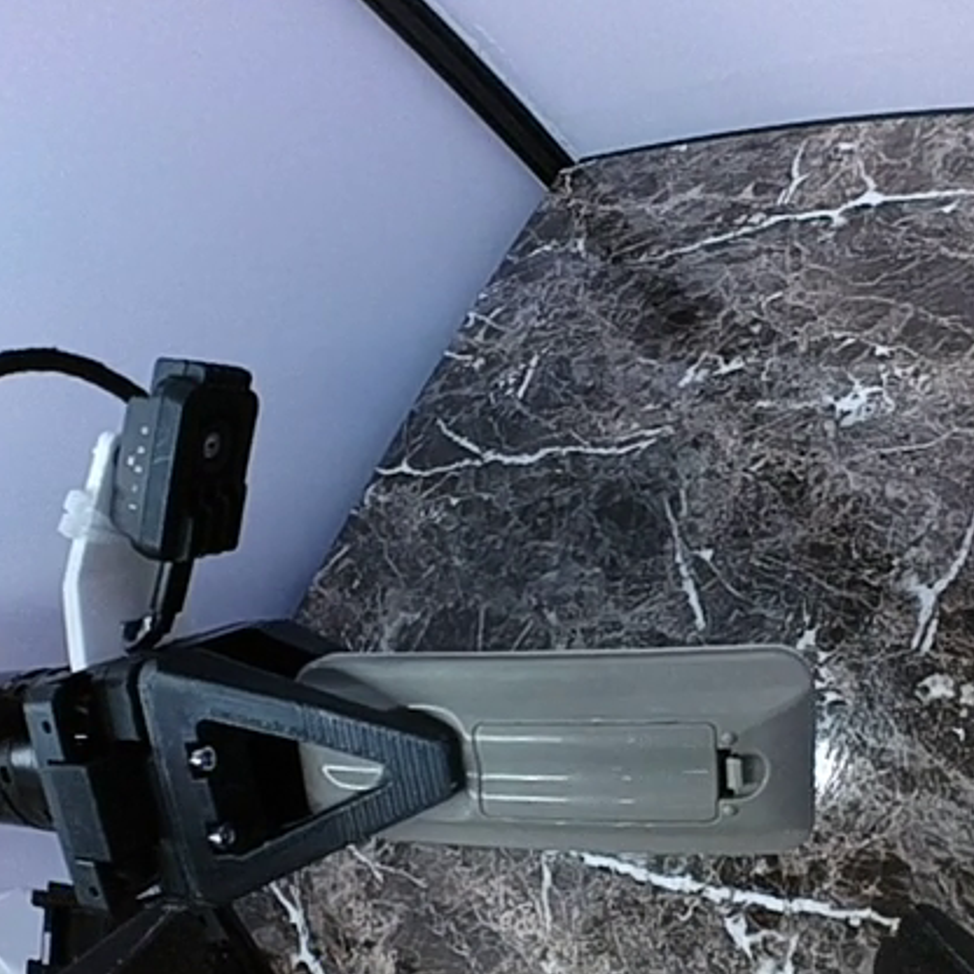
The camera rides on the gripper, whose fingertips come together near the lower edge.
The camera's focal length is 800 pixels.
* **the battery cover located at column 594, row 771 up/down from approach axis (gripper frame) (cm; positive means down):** 3
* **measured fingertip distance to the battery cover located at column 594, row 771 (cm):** 8
